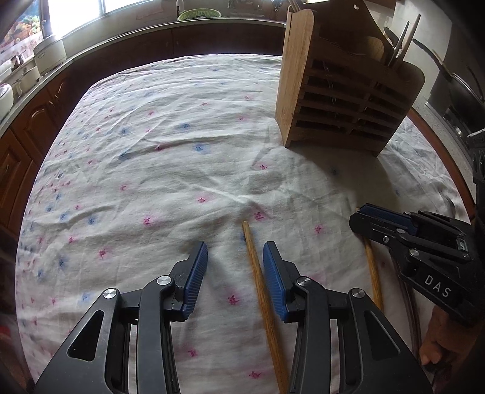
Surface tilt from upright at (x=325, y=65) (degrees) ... 1 degree
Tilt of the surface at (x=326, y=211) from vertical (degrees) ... 90 degrees
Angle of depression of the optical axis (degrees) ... 58 degrees
